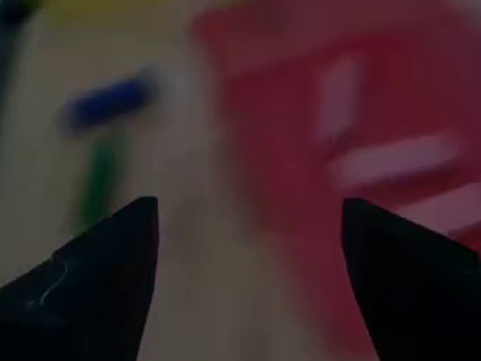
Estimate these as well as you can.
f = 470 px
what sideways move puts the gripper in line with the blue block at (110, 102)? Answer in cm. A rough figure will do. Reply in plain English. My estimate is 9 centimetres left.
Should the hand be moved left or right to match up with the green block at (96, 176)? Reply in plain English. Confirmed: left.
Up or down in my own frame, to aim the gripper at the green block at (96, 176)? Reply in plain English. The gripper should go down.
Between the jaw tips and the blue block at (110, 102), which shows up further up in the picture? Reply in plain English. The blue block at (110, 102) is further up in the picture.
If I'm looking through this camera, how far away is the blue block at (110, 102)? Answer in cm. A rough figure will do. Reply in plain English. About 38 centimetres.
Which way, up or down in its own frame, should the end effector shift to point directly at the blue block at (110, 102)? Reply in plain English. The gripper should go down.
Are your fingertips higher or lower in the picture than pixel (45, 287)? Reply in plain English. In the picture, the fingertips appear higher than pixel (45, 287).
